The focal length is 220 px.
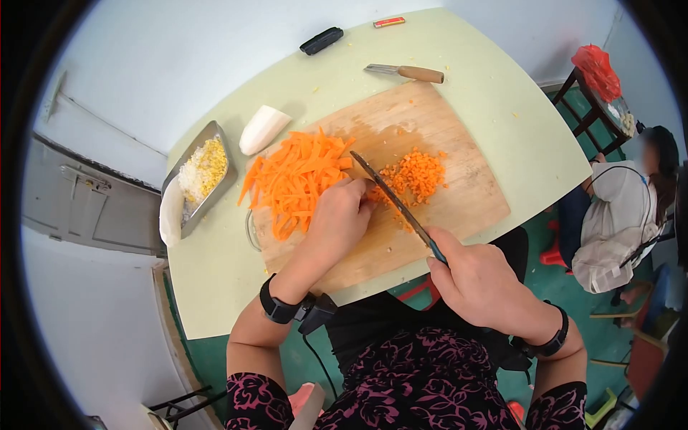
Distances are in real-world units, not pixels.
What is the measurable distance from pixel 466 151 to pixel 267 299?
344 mm

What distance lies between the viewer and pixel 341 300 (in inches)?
12.24

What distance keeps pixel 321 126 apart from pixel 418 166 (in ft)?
0.582

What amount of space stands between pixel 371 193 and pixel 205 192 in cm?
34.9

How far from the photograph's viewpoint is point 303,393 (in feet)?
2.858

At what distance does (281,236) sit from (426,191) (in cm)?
22.3

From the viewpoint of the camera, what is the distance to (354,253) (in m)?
0.301

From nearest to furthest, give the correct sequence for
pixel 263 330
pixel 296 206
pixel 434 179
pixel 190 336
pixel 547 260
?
pixel 263 330
pixel 434 179
pixel 296 206
pixel 190 336
pixel 547 260

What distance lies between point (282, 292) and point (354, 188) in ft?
0.486

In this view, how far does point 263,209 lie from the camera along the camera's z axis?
34.1cm

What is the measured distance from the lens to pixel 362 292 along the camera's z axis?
1.008 ft

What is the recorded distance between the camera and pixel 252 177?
34.9 centimetres

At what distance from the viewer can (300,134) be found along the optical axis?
13.85 inches

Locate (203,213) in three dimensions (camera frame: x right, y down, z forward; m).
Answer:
(-0.331, -0.007, 0.386)

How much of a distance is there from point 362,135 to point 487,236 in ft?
0.804

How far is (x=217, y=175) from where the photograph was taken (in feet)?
1.270

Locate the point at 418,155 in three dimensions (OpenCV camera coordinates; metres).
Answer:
(0.086, -0.088, 0.301)

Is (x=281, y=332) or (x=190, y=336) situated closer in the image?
(x=281, y=332)

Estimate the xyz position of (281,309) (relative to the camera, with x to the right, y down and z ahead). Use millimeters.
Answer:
(-94, 115, 243)

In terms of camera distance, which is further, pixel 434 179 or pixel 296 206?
pixel 296 206

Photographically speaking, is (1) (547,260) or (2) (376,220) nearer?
(2) (376,220)

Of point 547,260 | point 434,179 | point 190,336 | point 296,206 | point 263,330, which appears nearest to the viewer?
point 263,330

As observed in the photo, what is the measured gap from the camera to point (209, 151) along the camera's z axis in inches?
15.57
